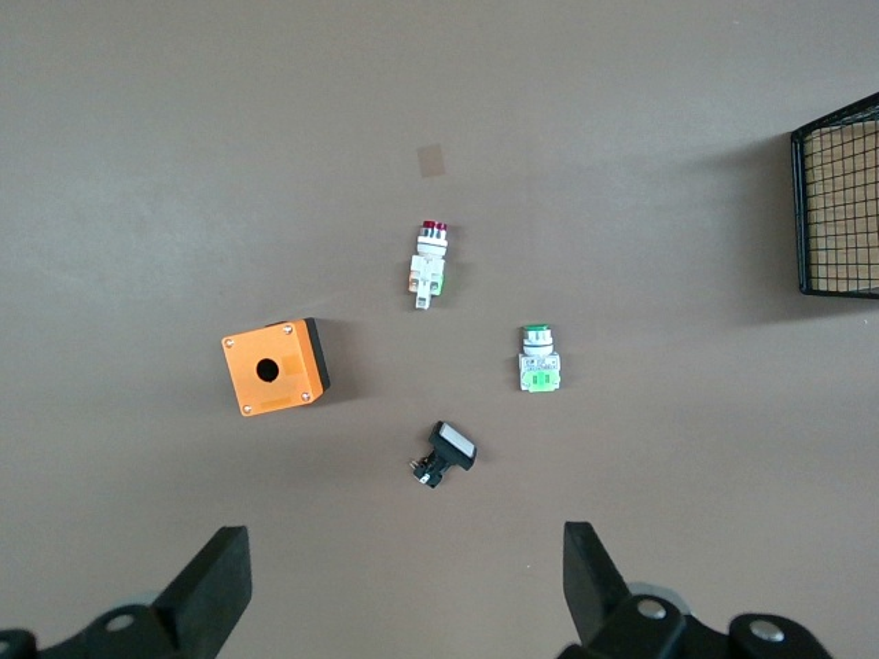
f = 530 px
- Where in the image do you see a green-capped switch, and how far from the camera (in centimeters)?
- <539, 360>, 51 centimeters
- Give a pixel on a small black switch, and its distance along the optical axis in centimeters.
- <447, 455>, 52 centimeters
